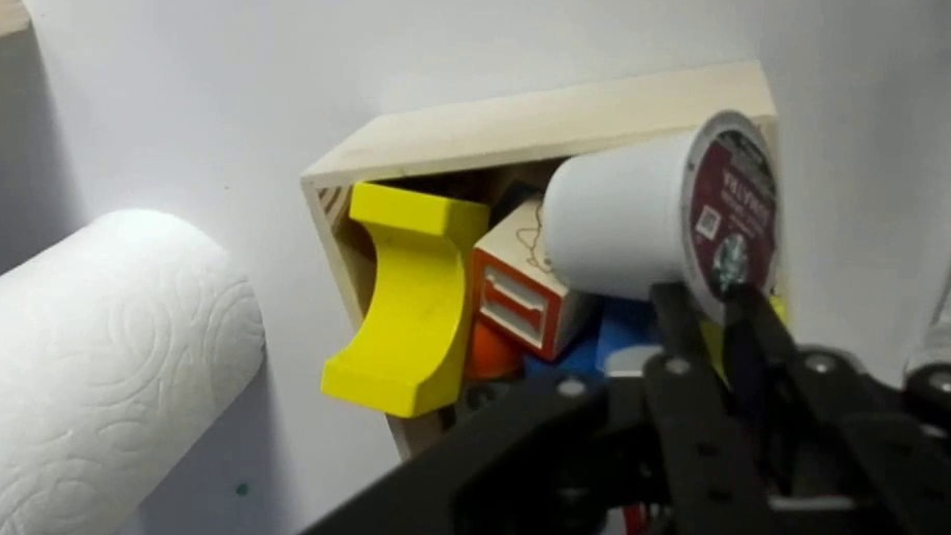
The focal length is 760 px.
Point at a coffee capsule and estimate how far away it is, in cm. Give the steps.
Position in the image: (613, 222)
Endpoints: (553, 268), (777, 198)
Span in the image = √((777 - 553)² + (268 - 198)²) = 235 px
Real span ≈ 5.6 cm
Distance from the camera = focal length × real span / span in the image = 760 × 5.6 / 235 = 18.1 cm
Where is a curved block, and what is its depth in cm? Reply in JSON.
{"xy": [416, 301], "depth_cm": 20.3}
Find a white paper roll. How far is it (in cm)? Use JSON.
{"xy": [65, 383], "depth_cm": 22.4}
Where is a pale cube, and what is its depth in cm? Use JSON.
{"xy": [516, 291], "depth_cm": 19.3}
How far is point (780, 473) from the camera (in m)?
0.13
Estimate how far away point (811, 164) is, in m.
0.25
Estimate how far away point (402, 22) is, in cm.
24.8
